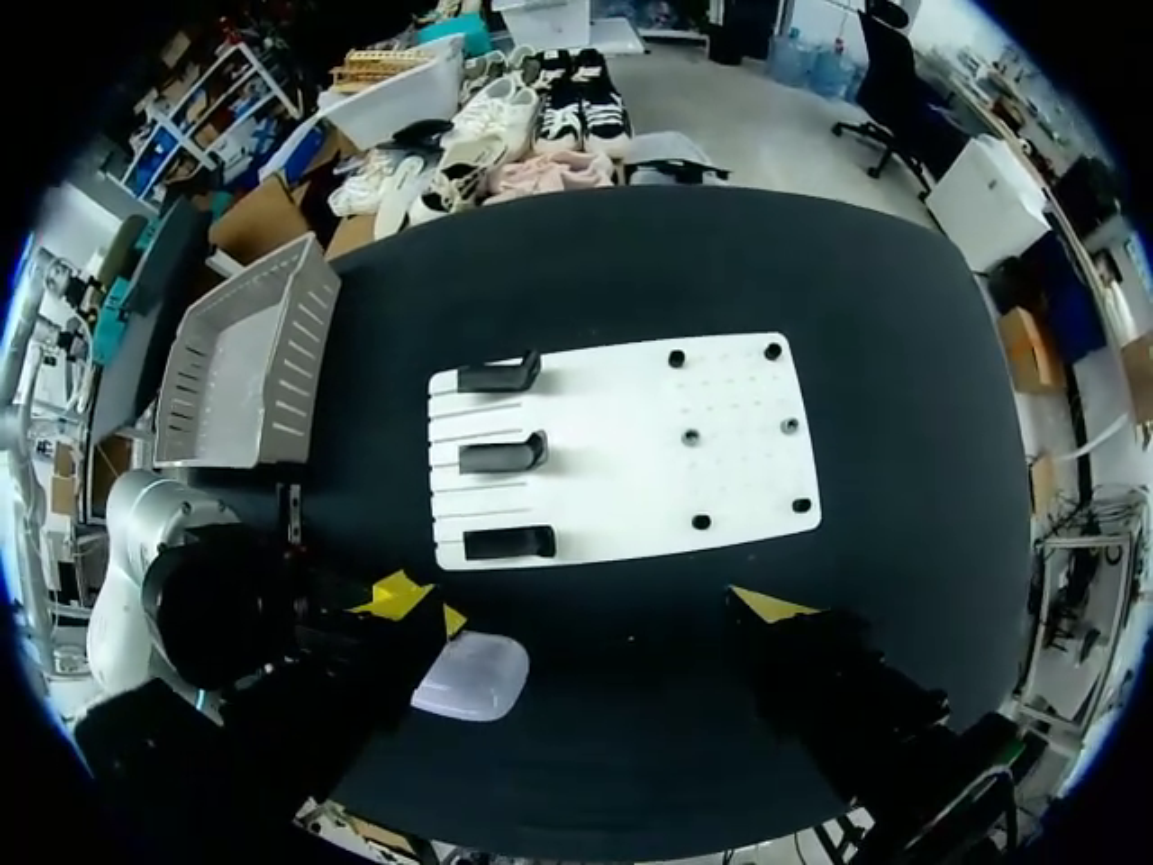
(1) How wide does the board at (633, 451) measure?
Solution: 15.8 centimeters or so.
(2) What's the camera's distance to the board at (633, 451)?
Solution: Somewhere near 27.3 centimeters.
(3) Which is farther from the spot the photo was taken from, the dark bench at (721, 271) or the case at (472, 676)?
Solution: The farther one is the dark bench.
